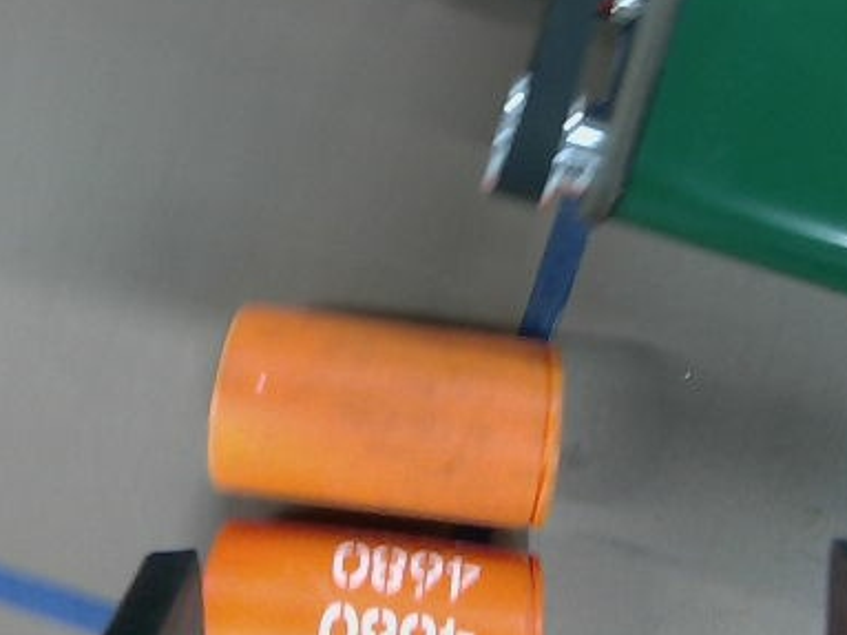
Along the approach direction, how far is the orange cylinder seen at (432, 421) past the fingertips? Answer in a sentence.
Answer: Measured along the approach axis, the fingertips are short of the orange cylinder seen at (432, 421) by 88 millimeters.
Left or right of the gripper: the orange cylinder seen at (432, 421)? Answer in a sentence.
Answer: Compared with the jaws, the orange cylinder seen at (432, 421) is off to the left.
